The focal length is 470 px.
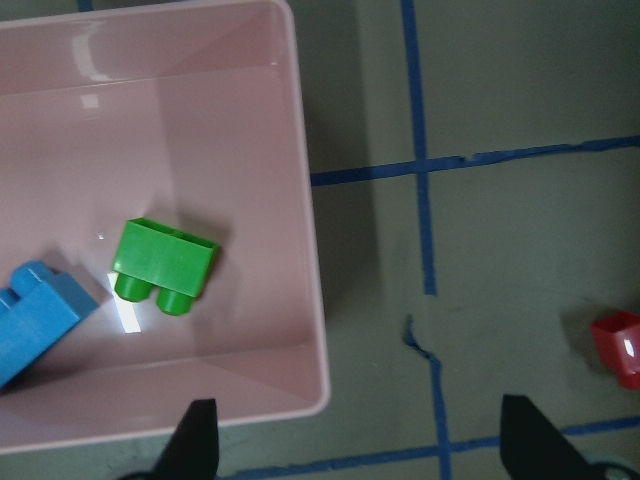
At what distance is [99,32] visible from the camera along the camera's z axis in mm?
270

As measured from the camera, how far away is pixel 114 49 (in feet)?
0.972

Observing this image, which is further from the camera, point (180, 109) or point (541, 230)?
point (541, 230)

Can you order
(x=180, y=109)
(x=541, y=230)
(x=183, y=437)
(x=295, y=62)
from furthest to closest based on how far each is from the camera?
(x=541, y=230)
(x=180, y=109)
(x=295, y=62)
(x=183, y=437)

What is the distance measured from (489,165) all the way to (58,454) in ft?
1.383

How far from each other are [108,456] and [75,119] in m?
0.272

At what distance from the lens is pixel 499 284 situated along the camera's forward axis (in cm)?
37.9

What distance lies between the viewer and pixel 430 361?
15.11 inches

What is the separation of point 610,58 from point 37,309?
473 mm

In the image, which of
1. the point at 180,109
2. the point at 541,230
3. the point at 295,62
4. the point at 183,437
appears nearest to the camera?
the point at 183,437

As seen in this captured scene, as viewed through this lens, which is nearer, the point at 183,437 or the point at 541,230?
the point at 183,437

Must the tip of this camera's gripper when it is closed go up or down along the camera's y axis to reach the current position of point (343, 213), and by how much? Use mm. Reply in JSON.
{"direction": "up", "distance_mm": 79}

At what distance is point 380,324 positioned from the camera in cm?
37.9

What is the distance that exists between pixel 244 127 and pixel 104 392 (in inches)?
8.63

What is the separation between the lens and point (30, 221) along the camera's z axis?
35.6 cm

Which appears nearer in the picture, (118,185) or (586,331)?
(118,185)

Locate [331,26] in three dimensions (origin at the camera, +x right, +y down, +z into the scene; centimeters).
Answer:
(0.7, -16.2, 35.3)

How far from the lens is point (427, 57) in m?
0.358

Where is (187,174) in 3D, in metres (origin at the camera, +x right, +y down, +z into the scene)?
(-0.103, -0.050, 0.357)

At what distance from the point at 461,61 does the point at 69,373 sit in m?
0.394

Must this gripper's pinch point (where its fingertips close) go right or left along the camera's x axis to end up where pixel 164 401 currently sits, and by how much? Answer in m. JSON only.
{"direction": "left", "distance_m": 0.116}

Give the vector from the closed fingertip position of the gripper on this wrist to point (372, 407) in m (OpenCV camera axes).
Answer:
(0.030, 0.081, 0.226)

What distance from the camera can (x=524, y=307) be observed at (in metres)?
0.382

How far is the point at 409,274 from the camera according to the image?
375mm

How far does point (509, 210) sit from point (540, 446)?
0.282 metres

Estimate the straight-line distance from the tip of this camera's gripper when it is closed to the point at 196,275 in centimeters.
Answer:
20.3

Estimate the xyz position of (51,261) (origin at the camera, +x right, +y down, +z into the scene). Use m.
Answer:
(-0.210, 0.017, 0.360)
